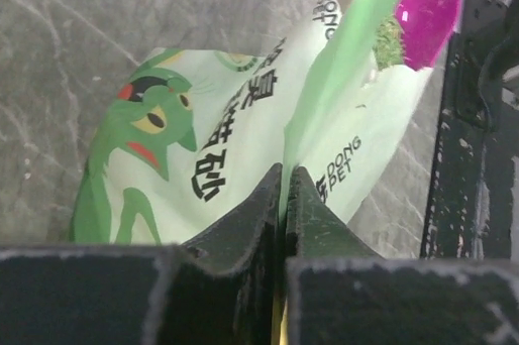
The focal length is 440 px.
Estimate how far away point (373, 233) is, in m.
0.436
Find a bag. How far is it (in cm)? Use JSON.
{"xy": [210, 110], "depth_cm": 28.2}
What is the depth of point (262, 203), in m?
0.106
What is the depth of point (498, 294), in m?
0.033
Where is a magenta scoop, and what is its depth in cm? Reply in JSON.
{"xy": [427, 9], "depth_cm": 28.3}
